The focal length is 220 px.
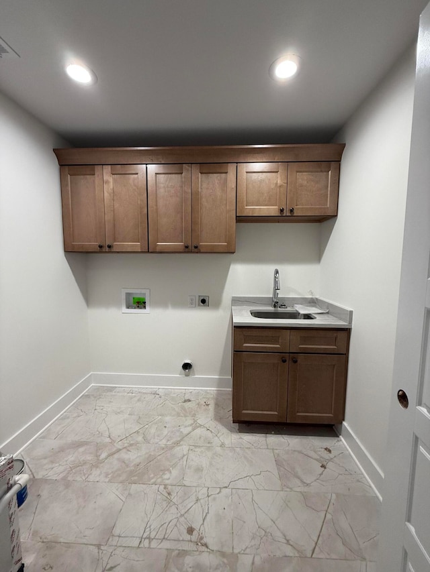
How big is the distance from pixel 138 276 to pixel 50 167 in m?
1.20

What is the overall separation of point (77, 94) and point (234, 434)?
2.76 m

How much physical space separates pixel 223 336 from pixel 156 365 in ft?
2.71

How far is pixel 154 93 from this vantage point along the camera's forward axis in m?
1.50

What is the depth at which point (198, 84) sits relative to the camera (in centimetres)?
142

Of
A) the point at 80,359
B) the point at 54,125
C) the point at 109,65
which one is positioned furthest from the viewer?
the point at 80,359

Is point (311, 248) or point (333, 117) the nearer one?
point (333, 117)

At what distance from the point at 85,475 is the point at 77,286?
160cm

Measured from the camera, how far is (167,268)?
2.39 meters

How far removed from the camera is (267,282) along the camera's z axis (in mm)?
2361

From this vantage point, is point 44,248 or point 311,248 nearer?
point 44,248

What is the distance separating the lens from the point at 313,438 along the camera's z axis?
70.6 inches

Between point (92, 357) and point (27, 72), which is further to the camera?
point (92, 357)

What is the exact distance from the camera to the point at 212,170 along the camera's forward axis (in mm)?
1942

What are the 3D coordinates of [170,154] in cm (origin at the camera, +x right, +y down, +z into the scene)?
(-39, -115, 194)

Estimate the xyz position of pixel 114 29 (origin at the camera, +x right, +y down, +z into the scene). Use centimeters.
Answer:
(-50, -127, 110)

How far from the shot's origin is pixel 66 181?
2.01 metres

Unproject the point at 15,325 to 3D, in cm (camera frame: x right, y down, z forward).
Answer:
(-143, 29, 160)

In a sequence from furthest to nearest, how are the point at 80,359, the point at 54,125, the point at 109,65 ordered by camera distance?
the point at 80,359, the point at 54,125, the point at 109,65

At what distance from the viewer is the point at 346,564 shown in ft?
3.39

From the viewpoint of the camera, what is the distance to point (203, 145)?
2.11 m

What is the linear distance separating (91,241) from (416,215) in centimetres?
225

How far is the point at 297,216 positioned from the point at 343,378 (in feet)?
4.57
